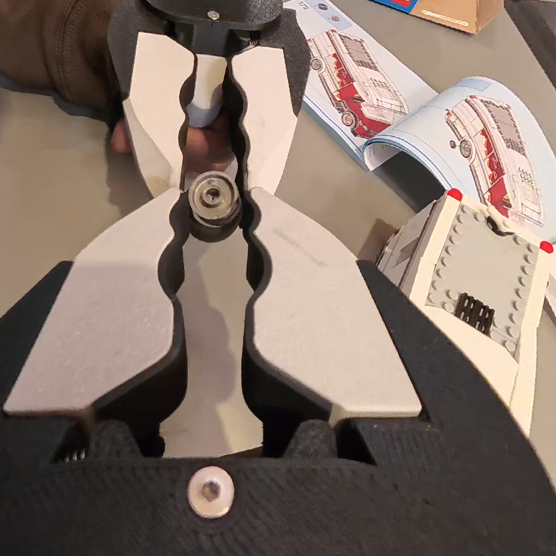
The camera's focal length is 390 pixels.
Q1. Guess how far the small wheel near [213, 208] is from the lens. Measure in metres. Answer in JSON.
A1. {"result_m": 0.134}

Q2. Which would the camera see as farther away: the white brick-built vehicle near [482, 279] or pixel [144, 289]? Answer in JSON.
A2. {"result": "white brick-built vehicle near [482, 279]"}

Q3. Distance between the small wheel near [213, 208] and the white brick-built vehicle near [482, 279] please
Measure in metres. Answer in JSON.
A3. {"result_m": 0.159}

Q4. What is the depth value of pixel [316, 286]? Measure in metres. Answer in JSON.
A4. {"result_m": 0.091}

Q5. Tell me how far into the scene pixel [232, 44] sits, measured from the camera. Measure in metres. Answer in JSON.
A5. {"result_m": 0.178}

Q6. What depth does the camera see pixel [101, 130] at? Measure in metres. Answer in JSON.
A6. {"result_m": 0.275}

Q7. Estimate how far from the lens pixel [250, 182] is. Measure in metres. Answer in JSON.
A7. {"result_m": 0.150}

